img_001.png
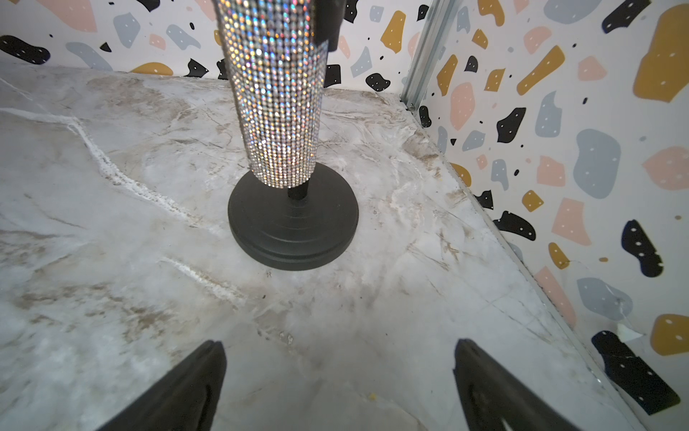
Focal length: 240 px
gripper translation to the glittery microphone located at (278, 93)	2.4 cm left, 8.5 cm up, 3.9 cm forward
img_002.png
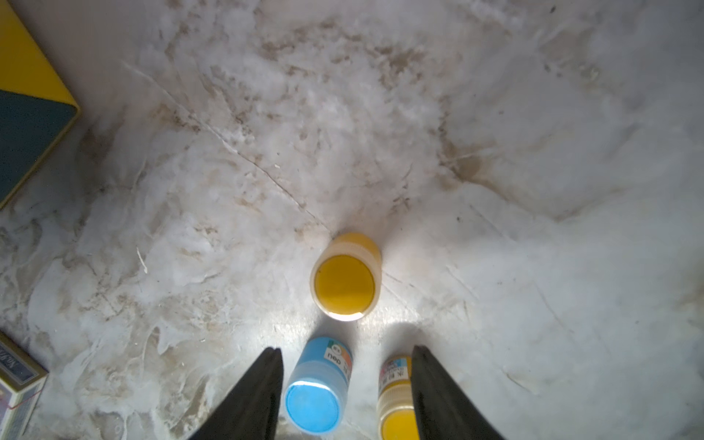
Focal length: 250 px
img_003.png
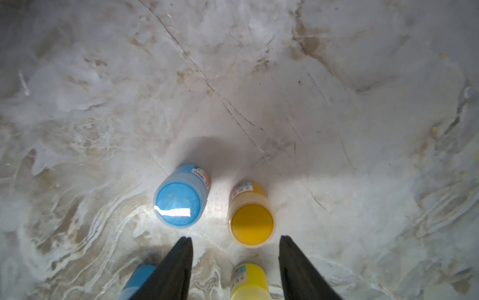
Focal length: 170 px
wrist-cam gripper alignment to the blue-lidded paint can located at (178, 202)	3.8 cm left, 0.9 cm up
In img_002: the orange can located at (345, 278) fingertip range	3.1 cm
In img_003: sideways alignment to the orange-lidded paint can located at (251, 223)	1.0 cm right
